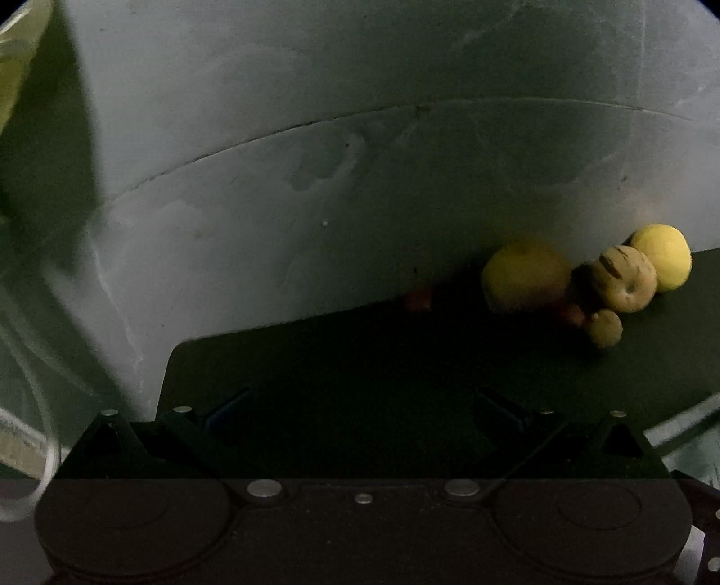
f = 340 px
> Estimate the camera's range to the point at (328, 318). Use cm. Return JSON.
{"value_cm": 24.6}
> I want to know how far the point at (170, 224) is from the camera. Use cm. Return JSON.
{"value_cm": 18.0}
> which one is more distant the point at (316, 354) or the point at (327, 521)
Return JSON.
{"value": "point at (316, 354)"}
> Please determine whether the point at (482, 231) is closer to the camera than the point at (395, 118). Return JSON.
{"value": false}
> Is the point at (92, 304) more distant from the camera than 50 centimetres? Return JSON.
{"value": false}
